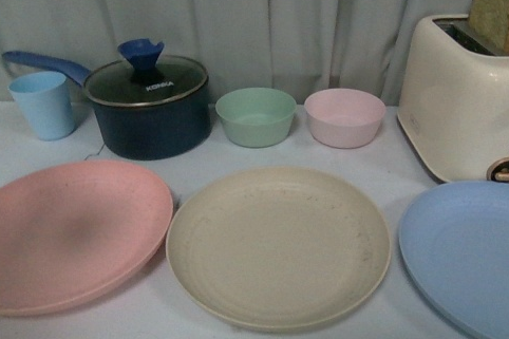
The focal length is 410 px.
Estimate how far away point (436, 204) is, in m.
0.481
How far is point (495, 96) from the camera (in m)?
0.461
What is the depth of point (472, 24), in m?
0.554
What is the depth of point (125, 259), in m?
0.420
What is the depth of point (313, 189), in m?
0.506
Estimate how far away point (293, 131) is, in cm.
62.8
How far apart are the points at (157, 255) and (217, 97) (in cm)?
31.2
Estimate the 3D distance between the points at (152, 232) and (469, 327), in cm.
31.7
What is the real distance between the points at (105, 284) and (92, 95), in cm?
28.0
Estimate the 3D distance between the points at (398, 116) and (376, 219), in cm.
24.8
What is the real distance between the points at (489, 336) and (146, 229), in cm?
34.3
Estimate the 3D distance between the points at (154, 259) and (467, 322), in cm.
28.8
